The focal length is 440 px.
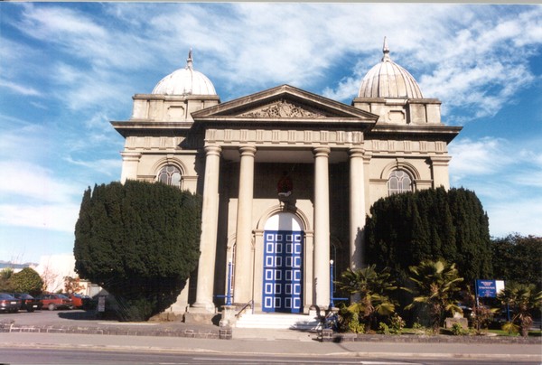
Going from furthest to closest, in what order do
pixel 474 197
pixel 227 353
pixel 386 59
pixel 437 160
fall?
pixel 386 59 → pixel 437 160 → pixel 474 197 → pixel 227 353

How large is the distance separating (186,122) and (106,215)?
7353 mm

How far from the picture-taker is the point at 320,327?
61.4 ft

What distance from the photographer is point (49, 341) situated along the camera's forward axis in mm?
13883

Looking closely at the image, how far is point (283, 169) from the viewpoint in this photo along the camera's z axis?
26031 mm

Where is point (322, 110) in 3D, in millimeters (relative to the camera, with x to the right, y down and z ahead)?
(2701, -3801, 23188)

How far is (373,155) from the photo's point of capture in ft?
81.4

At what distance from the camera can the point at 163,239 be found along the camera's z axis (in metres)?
20.6

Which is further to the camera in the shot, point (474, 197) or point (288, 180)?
point (288, 180)

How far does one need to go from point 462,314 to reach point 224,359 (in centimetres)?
1250

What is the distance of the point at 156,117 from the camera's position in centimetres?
2580

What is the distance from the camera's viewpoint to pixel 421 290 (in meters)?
18.1

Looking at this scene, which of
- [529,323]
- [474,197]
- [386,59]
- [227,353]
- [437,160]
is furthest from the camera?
[386,59]

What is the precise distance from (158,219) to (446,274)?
12852 millimetres

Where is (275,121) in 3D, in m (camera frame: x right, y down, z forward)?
(0.21, -3.19, 22.95)

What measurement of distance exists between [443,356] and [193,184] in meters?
15.9

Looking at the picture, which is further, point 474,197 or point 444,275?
point 474,197

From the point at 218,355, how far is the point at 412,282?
10251 millimetres

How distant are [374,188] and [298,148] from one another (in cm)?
507

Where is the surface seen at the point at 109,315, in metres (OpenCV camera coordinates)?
(-8.31, 6.87, 22.58)

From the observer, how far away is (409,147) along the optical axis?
81.7 ft

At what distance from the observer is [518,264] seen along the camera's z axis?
33.2m
